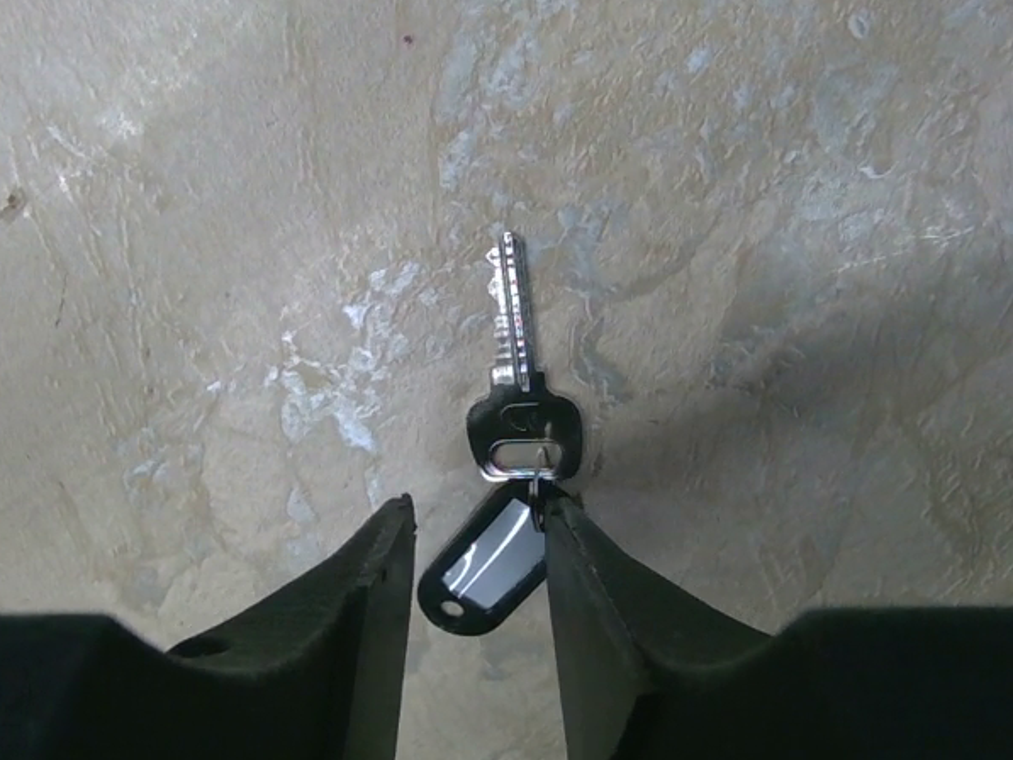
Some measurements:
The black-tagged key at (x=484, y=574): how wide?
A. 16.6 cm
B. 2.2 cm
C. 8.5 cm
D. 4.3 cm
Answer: B. 2.2 cm
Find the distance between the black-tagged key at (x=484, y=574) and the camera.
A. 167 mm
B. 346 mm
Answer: A. 167 mm
